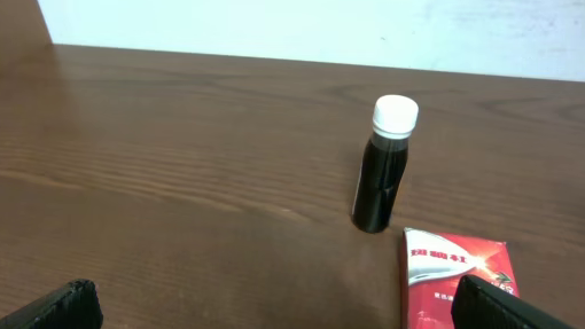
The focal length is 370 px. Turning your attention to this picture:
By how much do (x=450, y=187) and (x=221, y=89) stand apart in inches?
12.58

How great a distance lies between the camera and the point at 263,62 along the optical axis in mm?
599

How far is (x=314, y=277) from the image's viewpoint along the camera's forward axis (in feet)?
0.929

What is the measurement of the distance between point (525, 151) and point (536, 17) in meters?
0.221

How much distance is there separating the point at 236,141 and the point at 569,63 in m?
0.488

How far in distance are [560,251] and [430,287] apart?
0.482 ft

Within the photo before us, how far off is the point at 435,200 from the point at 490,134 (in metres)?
0.149

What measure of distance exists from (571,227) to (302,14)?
42.5 cm

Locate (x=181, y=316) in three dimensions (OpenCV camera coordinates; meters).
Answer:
(-0.077, 0.106, 0.253)

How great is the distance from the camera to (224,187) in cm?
36.0

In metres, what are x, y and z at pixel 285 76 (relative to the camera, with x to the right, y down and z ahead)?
(-0.012, -0.133, 0.561)

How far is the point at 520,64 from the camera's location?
0.561 meters

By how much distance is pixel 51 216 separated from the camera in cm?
32.1

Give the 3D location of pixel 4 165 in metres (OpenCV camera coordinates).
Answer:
(-0.309, 0.001, 0.376)

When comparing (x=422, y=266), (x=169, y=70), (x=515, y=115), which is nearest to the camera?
(x=422, y=266)

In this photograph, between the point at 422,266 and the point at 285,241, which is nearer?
the point at 422,266

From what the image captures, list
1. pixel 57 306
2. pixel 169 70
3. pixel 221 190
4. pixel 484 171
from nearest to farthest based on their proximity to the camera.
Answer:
pixel 57 306, pixel 221 190, pixel 484 171, pixel 169 70

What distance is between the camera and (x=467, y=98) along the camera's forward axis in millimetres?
519

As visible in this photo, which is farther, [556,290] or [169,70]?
[169,70]

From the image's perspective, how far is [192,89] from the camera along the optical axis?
0.519 meters

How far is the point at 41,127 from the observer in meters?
0.434

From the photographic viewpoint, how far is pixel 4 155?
1.274 feet
